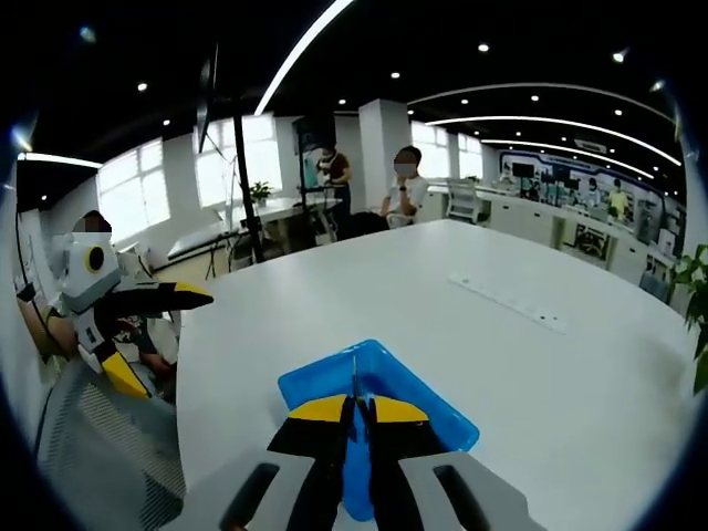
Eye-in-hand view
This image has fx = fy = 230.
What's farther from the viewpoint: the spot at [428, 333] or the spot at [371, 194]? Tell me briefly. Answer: The spot at [371, 194] lies farther out.
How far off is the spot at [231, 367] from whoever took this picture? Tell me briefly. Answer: About 0.29 meters from the camera.
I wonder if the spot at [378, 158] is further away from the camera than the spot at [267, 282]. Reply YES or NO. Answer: YES
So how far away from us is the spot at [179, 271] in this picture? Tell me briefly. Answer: I'd say 2.92 meters.
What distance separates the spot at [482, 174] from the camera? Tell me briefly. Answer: It's roughly 5.76 meters from the lens.
